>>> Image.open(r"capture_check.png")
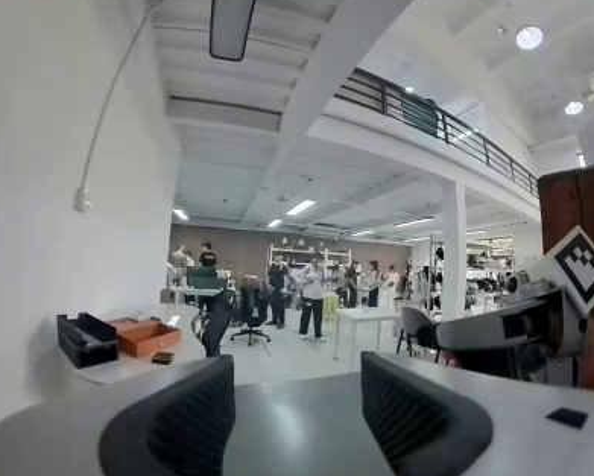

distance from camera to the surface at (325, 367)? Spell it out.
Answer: Two hundred seventy-three centimetres
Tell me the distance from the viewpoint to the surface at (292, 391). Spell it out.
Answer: One hundred seventy-nine centimetres
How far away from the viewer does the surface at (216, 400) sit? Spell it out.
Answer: Seven centimetres
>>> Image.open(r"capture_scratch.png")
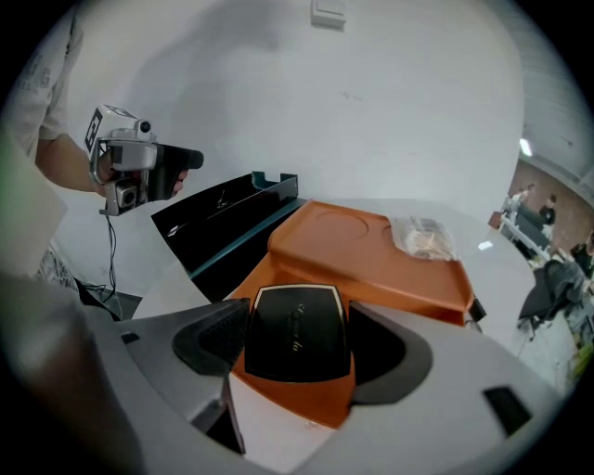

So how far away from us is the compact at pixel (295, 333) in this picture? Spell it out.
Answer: Nine centimetres
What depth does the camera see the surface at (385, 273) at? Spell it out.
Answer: Thirteen centimetres
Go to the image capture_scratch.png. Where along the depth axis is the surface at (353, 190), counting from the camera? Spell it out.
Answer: Forty-four centimetres
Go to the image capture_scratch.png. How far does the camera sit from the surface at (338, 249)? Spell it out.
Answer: Sixteen centimetres
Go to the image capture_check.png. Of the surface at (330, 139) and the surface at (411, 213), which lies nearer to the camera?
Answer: The surface at (330, 139)
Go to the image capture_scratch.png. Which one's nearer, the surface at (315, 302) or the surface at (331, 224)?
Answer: The surface at (315, 302)
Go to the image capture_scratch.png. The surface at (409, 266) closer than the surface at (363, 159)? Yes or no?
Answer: Yes
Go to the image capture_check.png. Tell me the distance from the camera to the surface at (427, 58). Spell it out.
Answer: Two hundred ninety-four centimetres
